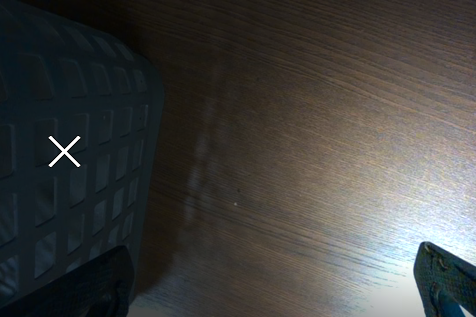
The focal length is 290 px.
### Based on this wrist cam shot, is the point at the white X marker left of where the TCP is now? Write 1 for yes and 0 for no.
1

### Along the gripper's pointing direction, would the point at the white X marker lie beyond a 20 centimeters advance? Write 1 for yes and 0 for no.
0

